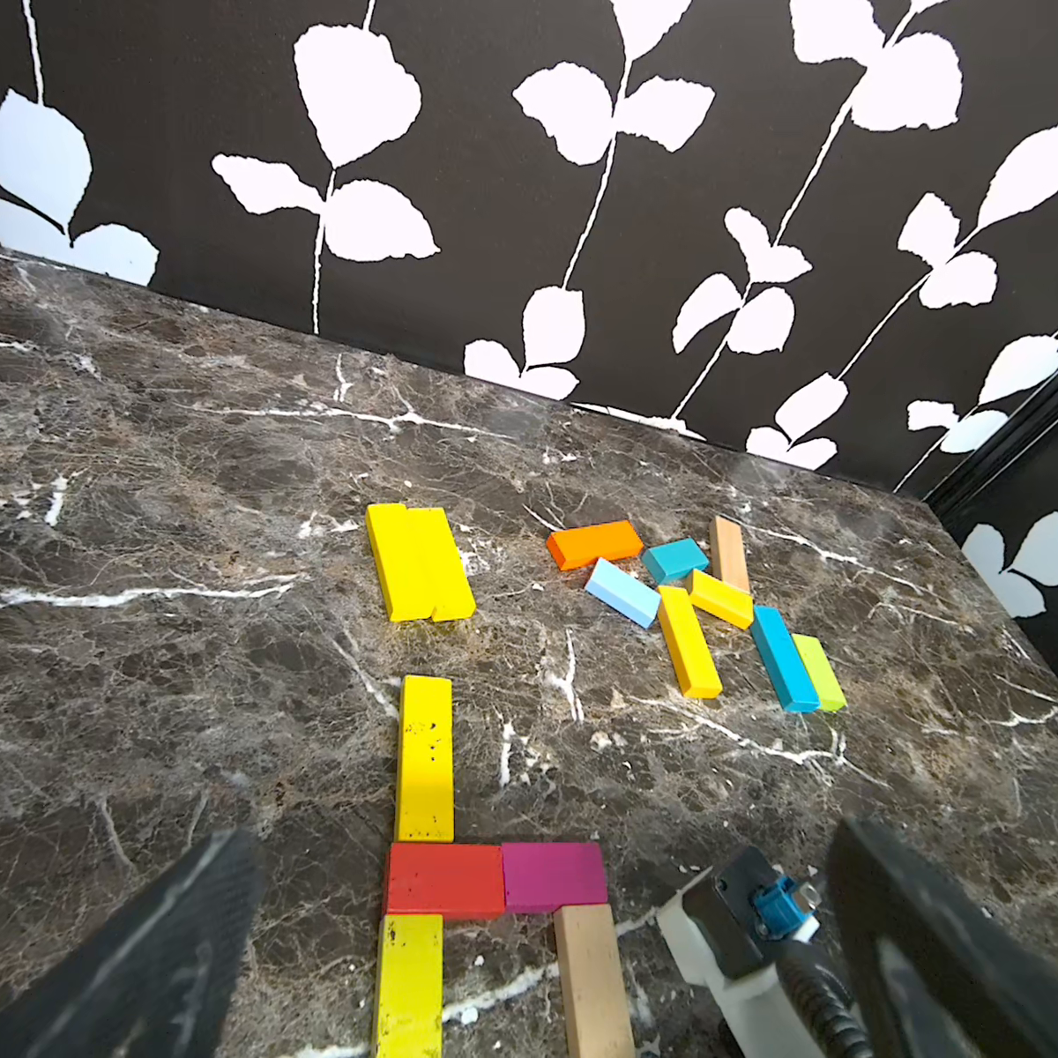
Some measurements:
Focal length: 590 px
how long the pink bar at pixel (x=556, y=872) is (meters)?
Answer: 0.057 m.
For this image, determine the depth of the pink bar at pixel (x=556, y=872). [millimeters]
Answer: 323 mm.
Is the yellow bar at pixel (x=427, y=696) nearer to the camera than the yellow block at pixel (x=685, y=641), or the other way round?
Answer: The yellow bar.
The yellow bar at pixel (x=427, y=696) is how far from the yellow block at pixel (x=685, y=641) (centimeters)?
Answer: 21.9 cm.
